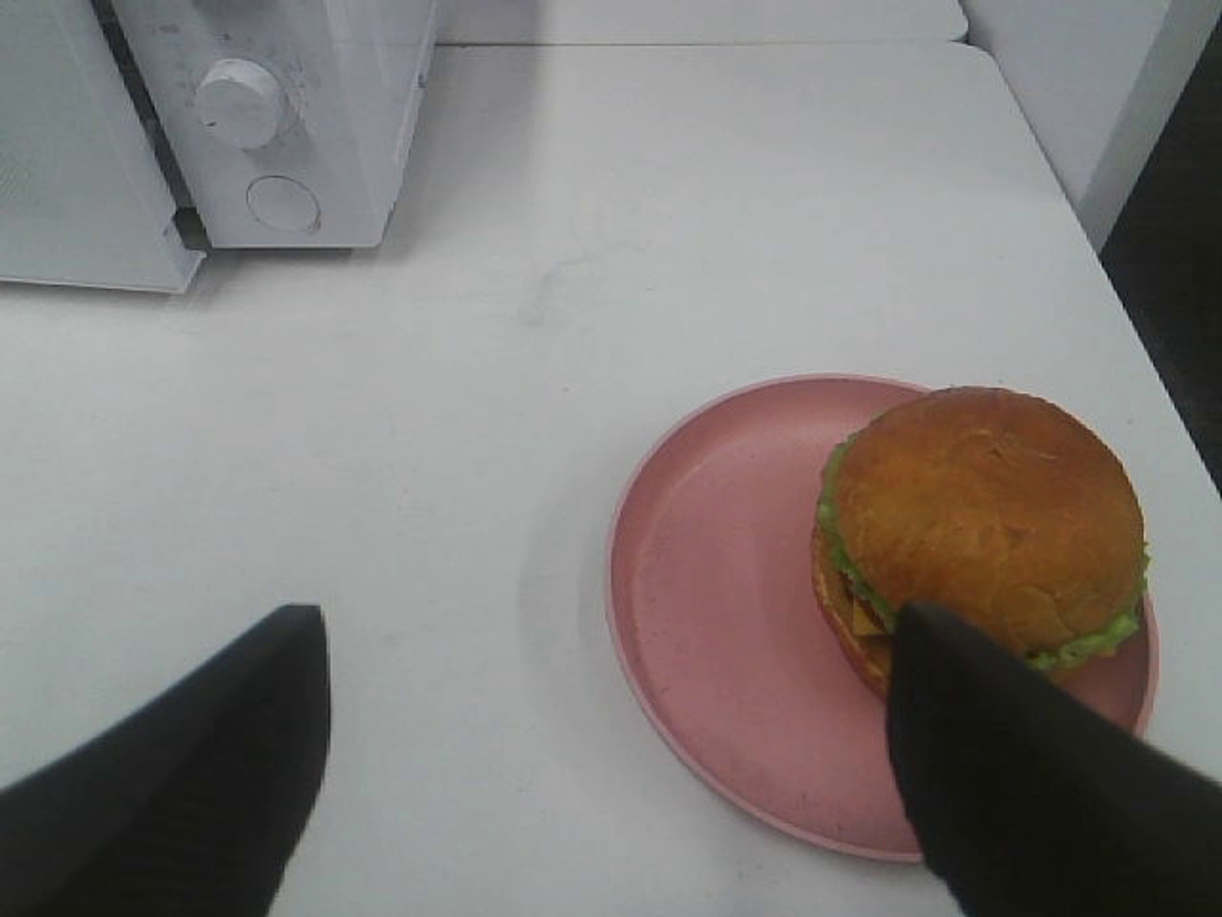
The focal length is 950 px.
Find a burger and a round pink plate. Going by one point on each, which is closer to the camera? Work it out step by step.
Burger: at (986, 516), depth ≈ 29.8 cm
Round pink plate: at (716, 575), depth ≈ 39.0 cm
Depths: 29.8 < 39.0
Answer: burger
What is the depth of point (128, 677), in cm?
37.6
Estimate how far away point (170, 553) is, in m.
0.41
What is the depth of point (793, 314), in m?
0.50
